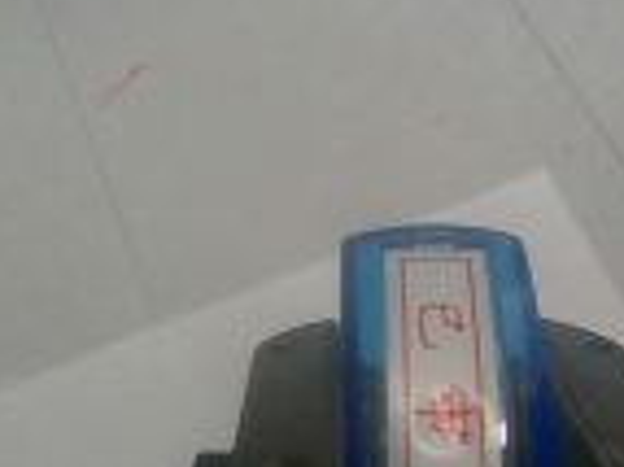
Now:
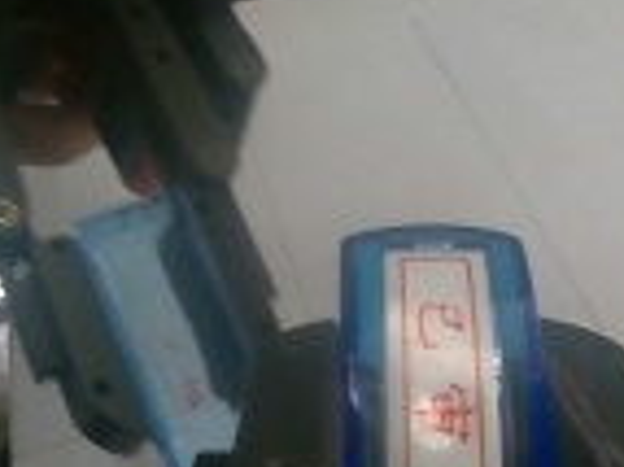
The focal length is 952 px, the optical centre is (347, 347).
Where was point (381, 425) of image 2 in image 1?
moved
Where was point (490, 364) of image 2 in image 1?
moved
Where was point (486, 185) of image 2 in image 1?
out of view
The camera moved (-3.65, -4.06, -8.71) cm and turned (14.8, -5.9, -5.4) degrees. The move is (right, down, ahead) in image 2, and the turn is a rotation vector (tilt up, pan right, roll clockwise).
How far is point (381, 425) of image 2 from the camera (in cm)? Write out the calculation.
Same point in image 1: it moved, so can't triangulate
Depth by eye ≈ 9.0 cm
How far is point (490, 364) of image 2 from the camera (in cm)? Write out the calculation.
Same point in image 1: it moved, so can't triangulate
Depth by eye ≈ 9.2 cm
